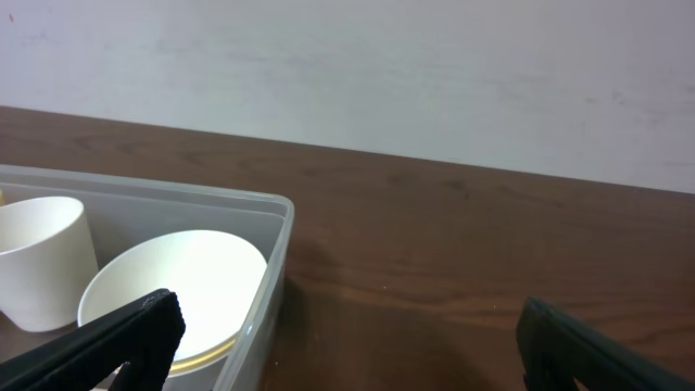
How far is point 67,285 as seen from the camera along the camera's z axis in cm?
25.8

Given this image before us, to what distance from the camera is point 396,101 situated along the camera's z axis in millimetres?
560

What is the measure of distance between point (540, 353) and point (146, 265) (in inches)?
10.17

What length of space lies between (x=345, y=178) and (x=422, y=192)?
115mm

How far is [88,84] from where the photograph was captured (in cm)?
62.1

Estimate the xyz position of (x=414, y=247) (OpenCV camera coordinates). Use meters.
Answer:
(0.080, 0.060, 0.402)

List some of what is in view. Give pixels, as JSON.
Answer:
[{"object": "bowls", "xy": [174, 288]}]

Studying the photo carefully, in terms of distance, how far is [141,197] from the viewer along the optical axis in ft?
0.966

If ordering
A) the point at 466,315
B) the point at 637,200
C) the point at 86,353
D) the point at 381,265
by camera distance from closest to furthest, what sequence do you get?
the point at 86,353
the point at 466,315
the point at 381,265
the point at 637,200

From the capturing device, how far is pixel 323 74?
1.814 ft

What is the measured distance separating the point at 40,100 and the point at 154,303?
31.75 inches

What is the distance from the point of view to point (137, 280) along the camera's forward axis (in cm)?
24.6

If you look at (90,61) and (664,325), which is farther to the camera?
(90,61)

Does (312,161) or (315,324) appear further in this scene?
(312,161)

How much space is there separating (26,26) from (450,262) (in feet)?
2.495

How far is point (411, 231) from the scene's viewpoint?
0.427m

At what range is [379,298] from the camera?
331 millimetres

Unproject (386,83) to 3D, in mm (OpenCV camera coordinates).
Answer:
(65, -172, 547)
